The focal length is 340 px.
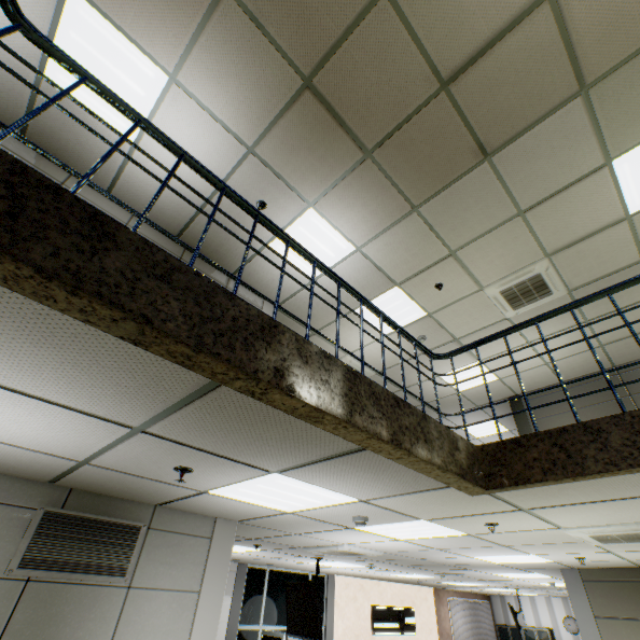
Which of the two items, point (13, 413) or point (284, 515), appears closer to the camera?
point (13, 413)

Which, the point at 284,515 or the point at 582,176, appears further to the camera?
the point at 582,176

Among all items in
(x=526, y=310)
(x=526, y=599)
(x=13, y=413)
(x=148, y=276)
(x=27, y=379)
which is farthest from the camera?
(x=526, y=599)

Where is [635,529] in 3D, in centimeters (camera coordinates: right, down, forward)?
(296, 197, 313)

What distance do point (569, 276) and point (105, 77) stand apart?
6692 mm

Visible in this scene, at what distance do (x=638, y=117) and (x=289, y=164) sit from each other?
385cm

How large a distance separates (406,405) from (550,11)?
378 cm

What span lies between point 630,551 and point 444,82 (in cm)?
621

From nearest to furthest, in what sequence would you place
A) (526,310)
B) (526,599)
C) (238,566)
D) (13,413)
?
(13,413) → (526,310) → (238,566) → (526,599)

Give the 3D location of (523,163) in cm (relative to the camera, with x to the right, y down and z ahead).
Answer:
(244, -187, 413)

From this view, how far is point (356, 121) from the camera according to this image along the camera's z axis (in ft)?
12.8

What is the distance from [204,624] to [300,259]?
15.2ft

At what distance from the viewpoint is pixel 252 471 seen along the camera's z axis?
2.50 meters

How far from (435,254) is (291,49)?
3180mm

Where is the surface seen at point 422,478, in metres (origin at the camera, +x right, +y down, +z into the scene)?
(0.74, 1.14, 2.42)

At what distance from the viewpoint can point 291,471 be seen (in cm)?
245

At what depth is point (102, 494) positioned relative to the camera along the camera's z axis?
3345mm

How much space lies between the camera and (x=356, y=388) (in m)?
1.69

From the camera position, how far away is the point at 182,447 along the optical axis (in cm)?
218

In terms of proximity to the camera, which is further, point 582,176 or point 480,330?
point 480,330

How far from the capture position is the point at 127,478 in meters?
2.85

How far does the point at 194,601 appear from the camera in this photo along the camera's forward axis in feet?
11.5

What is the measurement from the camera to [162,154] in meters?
4.35
